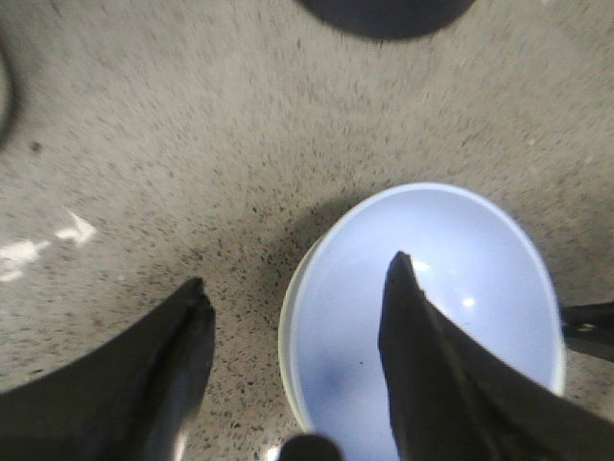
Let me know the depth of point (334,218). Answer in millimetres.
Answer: 284 millimetres
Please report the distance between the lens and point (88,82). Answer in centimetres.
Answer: 28.6 centimetres
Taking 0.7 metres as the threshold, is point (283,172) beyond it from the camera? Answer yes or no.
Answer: no
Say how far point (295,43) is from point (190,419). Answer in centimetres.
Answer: 26.2 centimetres
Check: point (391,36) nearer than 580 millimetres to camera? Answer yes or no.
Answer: yes
